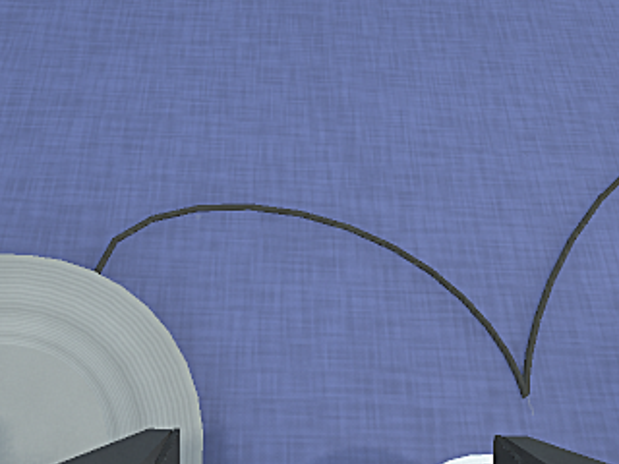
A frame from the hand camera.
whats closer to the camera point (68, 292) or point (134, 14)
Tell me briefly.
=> Going with point (68, 292).
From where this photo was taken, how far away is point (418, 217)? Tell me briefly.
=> 0.373 m from the camera.
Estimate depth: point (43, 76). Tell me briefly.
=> Approximately 0.401 m.
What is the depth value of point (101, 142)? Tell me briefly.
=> 0.380 m from the camera.
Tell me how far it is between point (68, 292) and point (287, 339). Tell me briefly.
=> Looks like 0.101 m.
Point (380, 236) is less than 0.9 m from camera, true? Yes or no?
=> Yes
